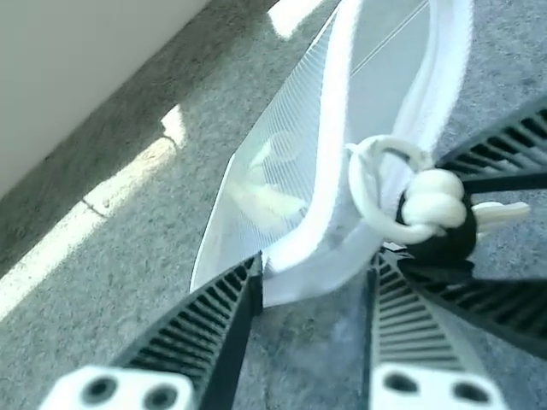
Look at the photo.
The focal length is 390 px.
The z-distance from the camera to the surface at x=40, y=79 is 38.7 centimetres.
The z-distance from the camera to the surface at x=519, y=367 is 20.0 centimetres.
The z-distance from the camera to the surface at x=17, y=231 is 38.0 centimetres.
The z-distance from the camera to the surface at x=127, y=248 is 32.5 centimetres.
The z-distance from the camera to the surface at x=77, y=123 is 43.4 centimetres.
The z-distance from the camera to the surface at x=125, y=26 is 41.9 centimetres.
